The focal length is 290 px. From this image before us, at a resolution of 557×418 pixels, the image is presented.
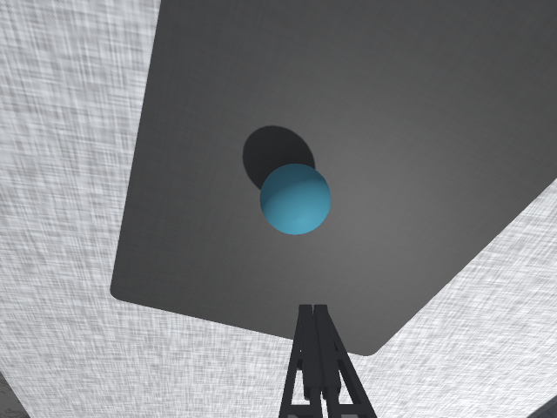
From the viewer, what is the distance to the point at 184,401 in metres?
0.54

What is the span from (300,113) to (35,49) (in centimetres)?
22.0

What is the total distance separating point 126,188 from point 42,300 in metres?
0.23

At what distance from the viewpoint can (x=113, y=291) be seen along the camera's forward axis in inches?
14.81

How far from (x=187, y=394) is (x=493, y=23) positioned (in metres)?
0.67

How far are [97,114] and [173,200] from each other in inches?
4.08

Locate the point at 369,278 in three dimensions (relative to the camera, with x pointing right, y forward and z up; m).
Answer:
(0.121, 0.381, -0.092)

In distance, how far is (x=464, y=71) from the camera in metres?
0.25

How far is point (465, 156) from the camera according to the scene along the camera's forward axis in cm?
29.1

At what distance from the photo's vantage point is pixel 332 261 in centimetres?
36.2

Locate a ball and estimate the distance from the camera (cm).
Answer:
(295, 198), 23.9 cm

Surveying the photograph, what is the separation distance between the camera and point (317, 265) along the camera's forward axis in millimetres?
365

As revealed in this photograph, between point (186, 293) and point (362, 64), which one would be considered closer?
point (362, 64)

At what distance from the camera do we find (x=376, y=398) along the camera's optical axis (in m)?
0.56

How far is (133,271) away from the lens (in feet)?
1.18

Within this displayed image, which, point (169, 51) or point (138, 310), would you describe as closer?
point (169, 51)

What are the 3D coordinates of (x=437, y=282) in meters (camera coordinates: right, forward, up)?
(0.216, 0.390, -0.100)
